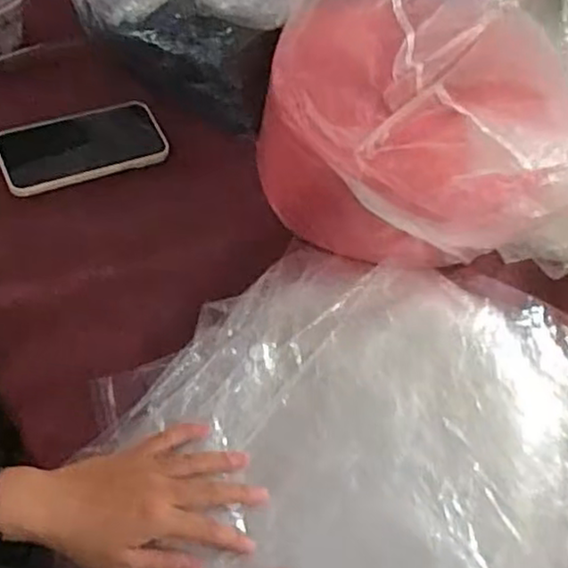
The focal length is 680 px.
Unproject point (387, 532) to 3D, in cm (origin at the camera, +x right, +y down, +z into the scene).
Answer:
(7.7, 18.7, 52.2)

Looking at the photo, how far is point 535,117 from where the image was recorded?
1.829 ft

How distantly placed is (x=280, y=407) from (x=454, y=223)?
0.660 ft

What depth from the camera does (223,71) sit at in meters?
0.685

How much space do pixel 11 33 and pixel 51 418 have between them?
1.334ft

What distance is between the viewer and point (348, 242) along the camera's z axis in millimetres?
643

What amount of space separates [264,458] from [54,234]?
0.281 meters

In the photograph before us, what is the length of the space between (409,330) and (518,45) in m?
0.275

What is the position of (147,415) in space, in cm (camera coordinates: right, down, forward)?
(-10.8, 10.4, 53.4)

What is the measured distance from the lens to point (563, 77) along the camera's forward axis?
1.977 ft

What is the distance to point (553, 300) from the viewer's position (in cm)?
66.0

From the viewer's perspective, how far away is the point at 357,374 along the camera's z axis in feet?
1.881

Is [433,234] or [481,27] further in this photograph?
[481,27]

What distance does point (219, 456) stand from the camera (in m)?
0.517

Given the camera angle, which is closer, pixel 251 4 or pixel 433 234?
pixel 433 234

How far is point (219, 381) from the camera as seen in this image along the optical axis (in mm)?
553

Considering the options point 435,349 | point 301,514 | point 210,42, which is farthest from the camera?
point 210,42

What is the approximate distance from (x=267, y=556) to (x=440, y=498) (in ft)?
0.461

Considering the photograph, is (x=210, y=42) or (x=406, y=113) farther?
(x=210, y=42)

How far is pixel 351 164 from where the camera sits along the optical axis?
55.4 cm

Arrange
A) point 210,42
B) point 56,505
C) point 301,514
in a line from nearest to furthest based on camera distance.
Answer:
point 56,505 < point 301,514 < point 210,42

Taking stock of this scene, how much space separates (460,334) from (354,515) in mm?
183

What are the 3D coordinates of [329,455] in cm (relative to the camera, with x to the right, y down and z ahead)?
(3.5, 13.5, 54.4)
